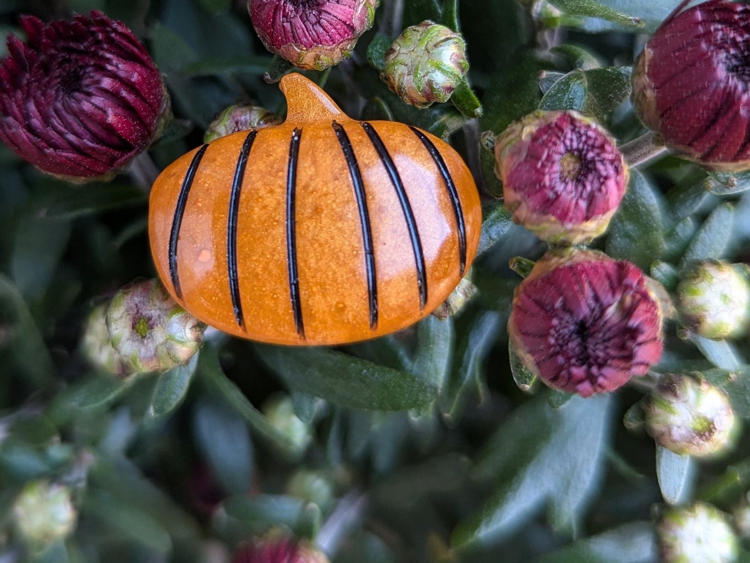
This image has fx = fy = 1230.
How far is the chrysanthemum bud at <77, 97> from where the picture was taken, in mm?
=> Close to 110 mm.
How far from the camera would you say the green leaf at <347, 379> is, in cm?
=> I'd estimate 12.4 cm.
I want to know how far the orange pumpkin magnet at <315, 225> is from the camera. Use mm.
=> It's roughly 102 mm from the lens.
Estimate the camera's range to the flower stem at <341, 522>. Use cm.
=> Somewhere near 15.3 cm.
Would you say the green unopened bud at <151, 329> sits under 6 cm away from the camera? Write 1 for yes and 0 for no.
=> 0
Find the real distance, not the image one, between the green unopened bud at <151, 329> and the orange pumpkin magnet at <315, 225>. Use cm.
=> approx 2.6 cm
